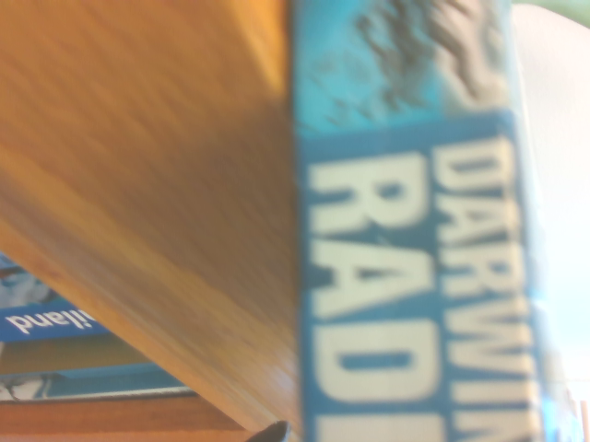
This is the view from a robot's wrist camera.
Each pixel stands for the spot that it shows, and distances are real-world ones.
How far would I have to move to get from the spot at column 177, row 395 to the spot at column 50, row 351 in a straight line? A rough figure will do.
about 91 mm

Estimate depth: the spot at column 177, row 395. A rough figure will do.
about 310 mm

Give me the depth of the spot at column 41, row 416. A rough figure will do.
about 337 mm

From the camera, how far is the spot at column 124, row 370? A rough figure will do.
about 324 mm

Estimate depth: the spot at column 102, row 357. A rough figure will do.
about 325 mm

